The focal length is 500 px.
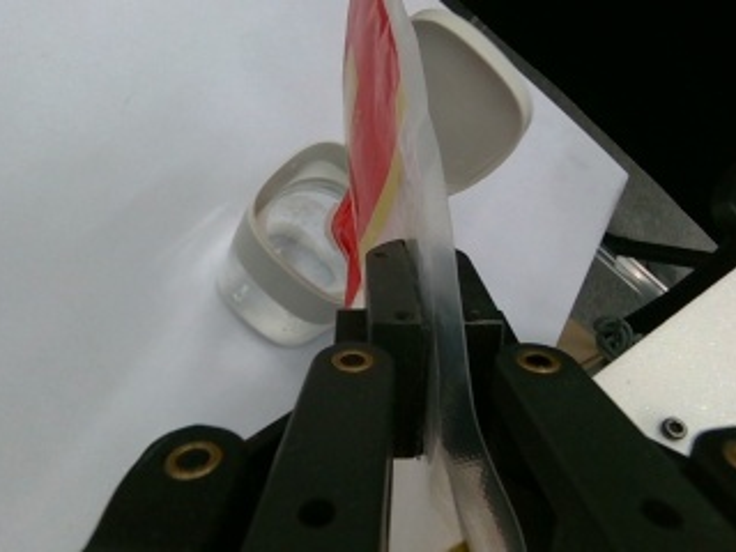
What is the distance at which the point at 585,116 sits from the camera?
130.3 centimetres

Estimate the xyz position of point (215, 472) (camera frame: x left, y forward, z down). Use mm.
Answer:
(18, 57, 23)

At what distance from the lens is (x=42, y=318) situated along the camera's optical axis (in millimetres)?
261

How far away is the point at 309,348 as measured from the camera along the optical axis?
0.314 m

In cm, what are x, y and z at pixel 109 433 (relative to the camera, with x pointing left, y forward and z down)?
(13.4, 25.6, 8.2)

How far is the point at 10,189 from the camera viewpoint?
27.5 centimetres

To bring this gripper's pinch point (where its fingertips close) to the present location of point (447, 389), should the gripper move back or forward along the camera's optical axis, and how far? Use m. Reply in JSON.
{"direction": "back", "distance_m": 0.031}

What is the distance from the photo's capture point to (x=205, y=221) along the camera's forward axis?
0.314m

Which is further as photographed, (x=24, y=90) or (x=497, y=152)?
(x=24, y=90)

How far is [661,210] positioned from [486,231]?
1.370 m

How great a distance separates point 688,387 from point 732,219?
0.374 metres

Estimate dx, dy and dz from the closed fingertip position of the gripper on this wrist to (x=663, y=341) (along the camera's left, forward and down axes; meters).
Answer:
(-0.058, 0.001, 0.013)

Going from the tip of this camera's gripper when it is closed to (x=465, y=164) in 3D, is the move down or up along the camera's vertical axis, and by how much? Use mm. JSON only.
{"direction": "up", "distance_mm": 53}

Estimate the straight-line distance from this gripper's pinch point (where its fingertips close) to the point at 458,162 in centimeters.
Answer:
13.4

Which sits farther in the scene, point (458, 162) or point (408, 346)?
point (458, 162)

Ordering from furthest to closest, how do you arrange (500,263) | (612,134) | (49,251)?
1. (612,134)
2. (500,263)
3. (49,251)

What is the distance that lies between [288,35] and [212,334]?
0.796 ft

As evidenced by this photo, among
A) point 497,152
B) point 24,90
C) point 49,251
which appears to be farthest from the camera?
point 24,90

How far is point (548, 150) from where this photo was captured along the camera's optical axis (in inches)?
18.22

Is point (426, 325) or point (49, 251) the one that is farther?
point (49, 251)

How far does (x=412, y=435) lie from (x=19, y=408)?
0.242 meters

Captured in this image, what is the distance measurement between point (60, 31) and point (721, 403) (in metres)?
0.389

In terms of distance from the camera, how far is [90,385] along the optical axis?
260 millimetres

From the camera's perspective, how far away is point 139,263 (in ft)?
0.950

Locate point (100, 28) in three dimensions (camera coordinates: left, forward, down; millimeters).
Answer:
(177, 327, -164)

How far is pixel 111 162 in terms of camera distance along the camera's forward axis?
0.991 ft
